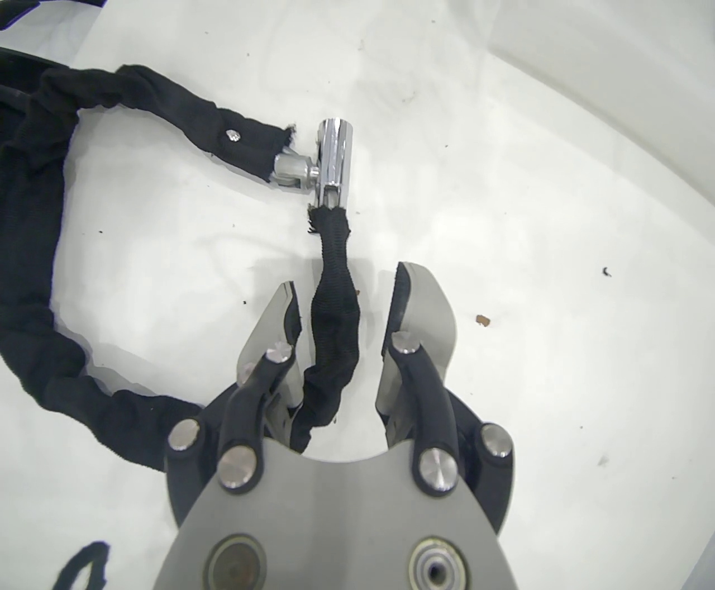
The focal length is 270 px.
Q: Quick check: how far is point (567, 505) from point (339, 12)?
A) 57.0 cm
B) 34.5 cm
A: B
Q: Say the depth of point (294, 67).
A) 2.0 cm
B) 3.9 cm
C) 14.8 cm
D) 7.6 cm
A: C
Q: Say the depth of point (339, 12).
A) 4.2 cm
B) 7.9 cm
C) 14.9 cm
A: C
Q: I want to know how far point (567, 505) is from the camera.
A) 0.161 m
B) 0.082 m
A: A
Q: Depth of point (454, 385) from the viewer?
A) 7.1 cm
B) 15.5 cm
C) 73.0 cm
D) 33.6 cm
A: B
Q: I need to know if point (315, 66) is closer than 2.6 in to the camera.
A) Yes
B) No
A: B
